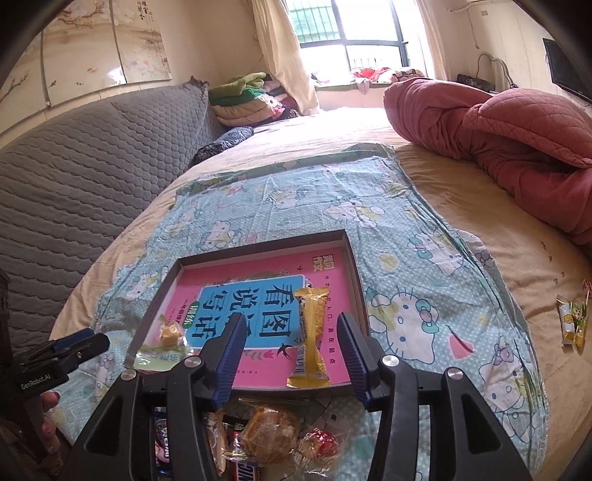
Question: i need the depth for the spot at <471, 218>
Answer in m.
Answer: Maybe 0.325 metres.

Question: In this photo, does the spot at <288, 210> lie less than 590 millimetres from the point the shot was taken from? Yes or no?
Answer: yes

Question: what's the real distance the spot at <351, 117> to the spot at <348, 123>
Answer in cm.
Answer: Just about 14.9 centimetres.

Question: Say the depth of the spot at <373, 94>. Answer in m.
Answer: About 2.092 metres from the camera.

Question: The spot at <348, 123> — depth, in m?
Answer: It's 1.012 metres away.

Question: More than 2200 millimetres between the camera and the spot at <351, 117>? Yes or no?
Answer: no

